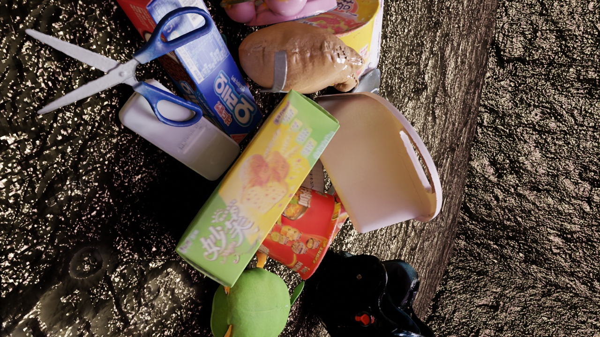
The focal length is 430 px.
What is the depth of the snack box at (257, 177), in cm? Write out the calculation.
Edges: (314, 102), (199, 272)
Actual size across the view ≈ 24.2 cm
Size in the image = √((314 − 199)² + (272 − 102)²) = 205 px
Depth = focal length × actual size / size in the image = 430 × 24.2 / 205 = 50.8 cm
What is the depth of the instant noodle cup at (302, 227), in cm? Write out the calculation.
Edges: (336, 194), (288, 268)
Actual size across the view ≈ 13.2 cm
Size in the image = √((336 − 288)² + (268 − 194)²) = 88 px
Depth = focal length × actual size / size in the image = 430 × 13.2 / 88 = 64.5 cm
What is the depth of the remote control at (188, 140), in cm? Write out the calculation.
Edges: (128, 99), (230, 164)
Actual size across the view ≈ 13.2 cm
Size in the image = √((230 − 128)² + (164 − 99)²) = 121 px
Depth = focal length × actual size / size in the image = 430 × 13.2 / 121 = 46.9 cm
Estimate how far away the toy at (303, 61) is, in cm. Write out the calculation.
Edges: (238, 50), (364, 65)
Actual size across the view ≈ 16.1 cm
Size in the image = √((364 − 238)² + (65 − 50)²) = 127 px
Depth = focal length × actual size / size in the image = 430 × 16.1 / 127 = 54.5 cm
